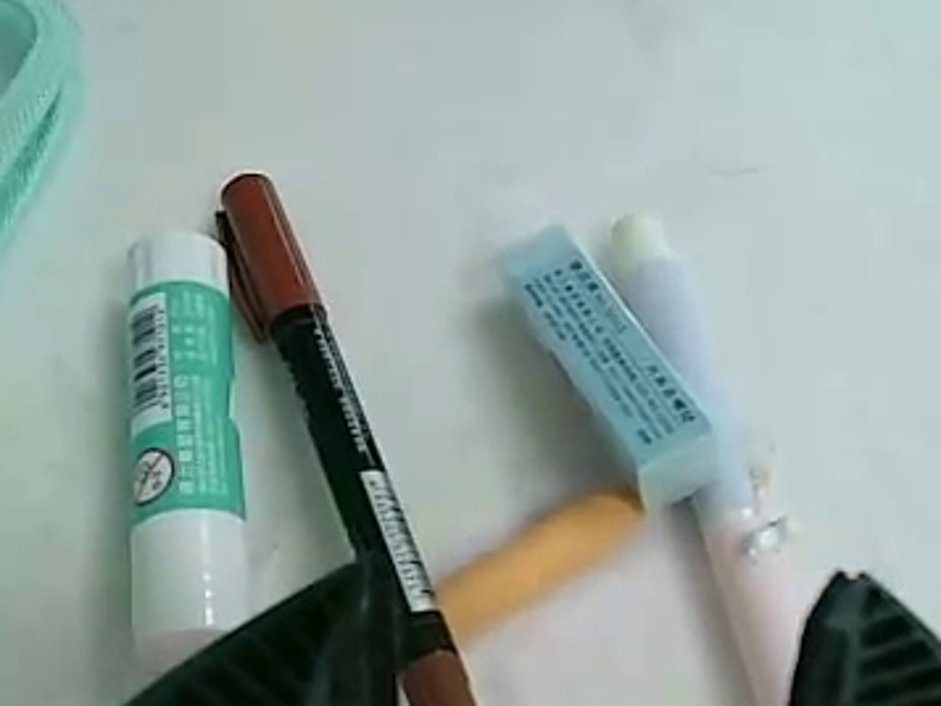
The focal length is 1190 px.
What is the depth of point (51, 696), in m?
0.199
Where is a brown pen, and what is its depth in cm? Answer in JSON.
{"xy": [362, 480], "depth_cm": 19.4}
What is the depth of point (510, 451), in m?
0.216
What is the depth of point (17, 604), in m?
0.207
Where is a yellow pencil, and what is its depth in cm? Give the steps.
Position in the image: (544, 554)
Edge pixels: (444, 618), (640, 498)
Size in pixels = √((640 - 444)² + (618 - 498)²) = 230 px
True size ≈ 3.9 cm
Distance = focal length × true size / size in pixels = 1190 × 3.9 / 230 = 20.2 cm
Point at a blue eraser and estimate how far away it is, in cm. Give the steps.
Position in the image: (610, 362)
Edge pixels: (533, 238), (699, 489)
Size in pixels = √((699 - 533)² + (489 - 238)²) = 301 px
True size ≈ 5.5 cm
Distance = focal length × true size / size in pixels = 1190 × 5.5 / 301 = 21.7 cm
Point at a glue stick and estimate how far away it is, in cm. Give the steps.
Position in the image: (180, 441)
Edge pixels: (131, 452), (241, 450)
Size in pixels = √((241 - 131)² + (452 - 450)²) = 110 px
True size ≈ 1.8 cm
Distance = focal length × true size / size in pixels = 1190 × 1.8 / 110 = 19.5 cm
